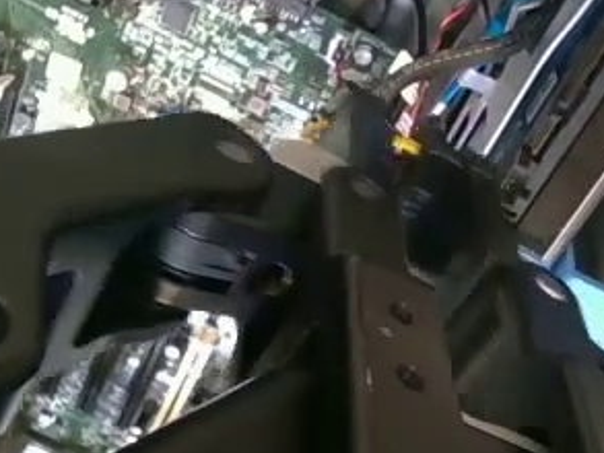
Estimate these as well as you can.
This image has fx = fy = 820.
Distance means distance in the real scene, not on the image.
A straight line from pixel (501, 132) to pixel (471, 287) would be 70 millimetres long.
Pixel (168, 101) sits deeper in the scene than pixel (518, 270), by 214 millimetres.
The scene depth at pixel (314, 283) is 107 millimetres.
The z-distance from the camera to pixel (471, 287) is 128 millimetres.
